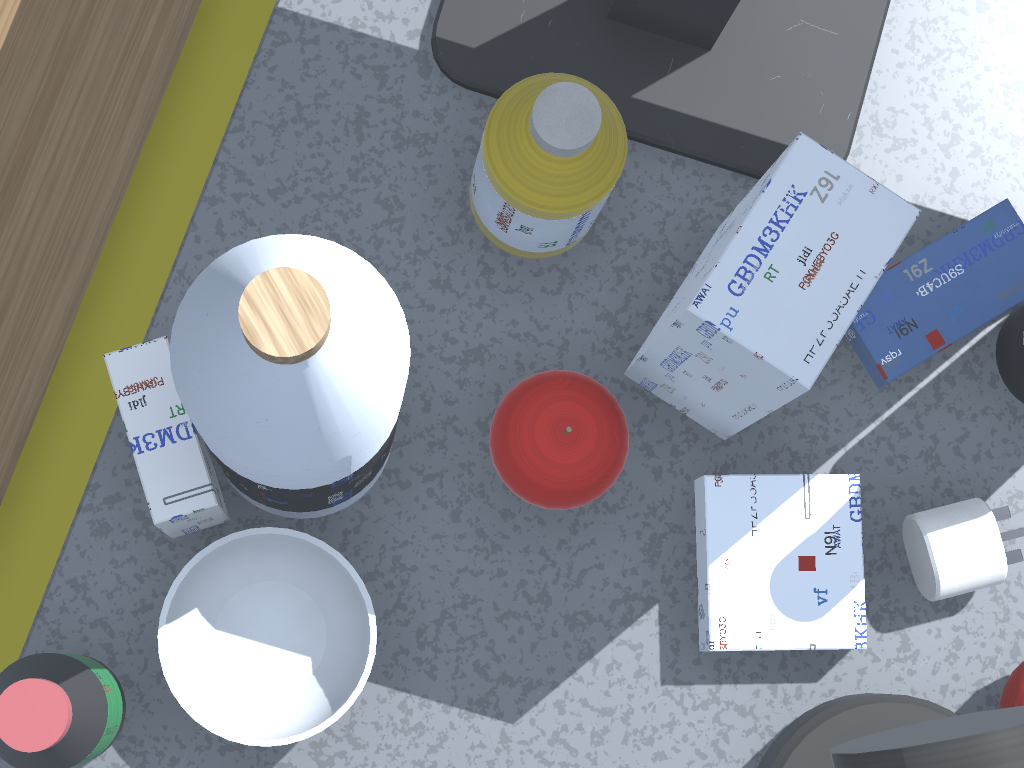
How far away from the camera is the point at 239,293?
0.659 metres

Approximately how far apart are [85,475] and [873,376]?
1.062 meters

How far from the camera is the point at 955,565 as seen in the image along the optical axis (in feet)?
2.989

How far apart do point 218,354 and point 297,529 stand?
272 mm

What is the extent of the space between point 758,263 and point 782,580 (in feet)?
0.646

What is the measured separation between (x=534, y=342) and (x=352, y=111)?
0.148m

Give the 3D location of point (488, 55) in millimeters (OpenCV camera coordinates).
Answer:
(-12, -164, 956)

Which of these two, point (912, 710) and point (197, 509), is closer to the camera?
point (197, 509)

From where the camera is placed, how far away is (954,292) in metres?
0.948

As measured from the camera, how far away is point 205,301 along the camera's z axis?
0.681m

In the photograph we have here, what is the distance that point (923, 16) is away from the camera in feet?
3.248

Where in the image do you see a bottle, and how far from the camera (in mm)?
[293,371], 647 mm

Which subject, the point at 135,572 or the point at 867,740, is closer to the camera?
the point at 867,740

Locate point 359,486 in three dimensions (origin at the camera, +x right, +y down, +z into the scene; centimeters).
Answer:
(-6.8, 4.6, 85.8)

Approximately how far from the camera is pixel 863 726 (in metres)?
0.898

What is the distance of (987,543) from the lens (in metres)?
0.914

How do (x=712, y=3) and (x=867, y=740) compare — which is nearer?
(x=867, y=740)

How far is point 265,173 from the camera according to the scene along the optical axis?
3.108 feet
